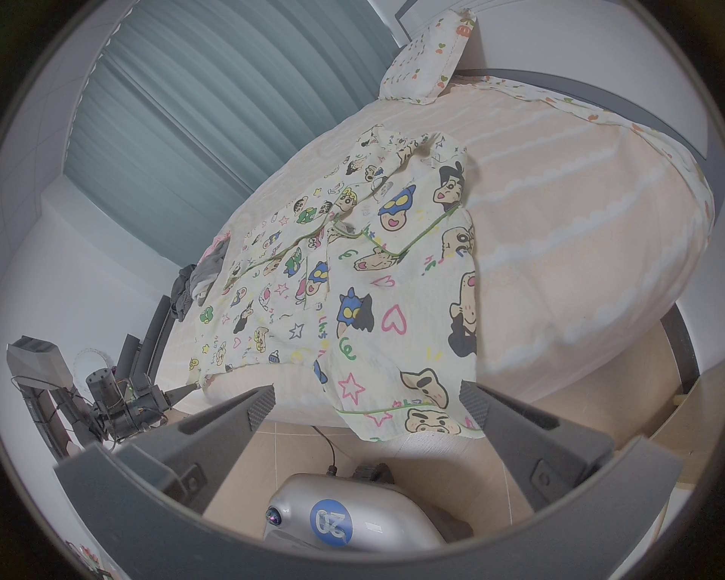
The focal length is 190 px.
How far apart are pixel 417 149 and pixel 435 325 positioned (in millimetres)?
276

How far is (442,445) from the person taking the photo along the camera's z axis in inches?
15.24

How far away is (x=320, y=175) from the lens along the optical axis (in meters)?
0.509

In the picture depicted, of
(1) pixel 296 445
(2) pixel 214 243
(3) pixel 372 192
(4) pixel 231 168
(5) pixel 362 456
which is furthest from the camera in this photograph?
(4) pixel 231 168

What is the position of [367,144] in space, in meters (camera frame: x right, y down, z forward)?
(0.012, -0.328, 0.376)

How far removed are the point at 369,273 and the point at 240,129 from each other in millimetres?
1848

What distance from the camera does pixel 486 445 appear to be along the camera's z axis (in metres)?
0.335

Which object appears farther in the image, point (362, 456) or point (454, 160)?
point (362, 456)

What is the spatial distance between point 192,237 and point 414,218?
259.3 centimetres

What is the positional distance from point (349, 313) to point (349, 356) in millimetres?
40

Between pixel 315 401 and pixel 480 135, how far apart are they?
45.1 cm

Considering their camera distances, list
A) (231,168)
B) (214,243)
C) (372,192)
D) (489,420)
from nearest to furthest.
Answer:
(489,420)
(372,192)
(214,243)
(231,168)

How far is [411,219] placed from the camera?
194 millimetres

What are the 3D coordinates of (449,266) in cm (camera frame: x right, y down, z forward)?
(6.8, -1.9, 14.4)

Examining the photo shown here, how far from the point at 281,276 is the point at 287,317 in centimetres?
9.4

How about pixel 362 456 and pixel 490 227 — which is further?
pixel 362 456

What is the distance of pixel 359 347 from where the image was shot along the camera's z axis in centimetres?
17.3

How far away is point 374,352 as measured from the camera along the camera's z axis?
0.541ft

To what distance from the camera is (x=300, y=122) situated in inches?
46.94

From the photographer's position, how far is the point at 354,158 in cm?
38.0

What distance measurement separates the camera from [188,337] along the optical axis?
53.2cm

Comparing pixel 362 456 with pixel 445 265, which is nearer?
pixel 445 265

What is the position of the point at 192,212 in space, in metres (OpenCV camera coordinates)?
(-1.751, -0.811, 1.535)
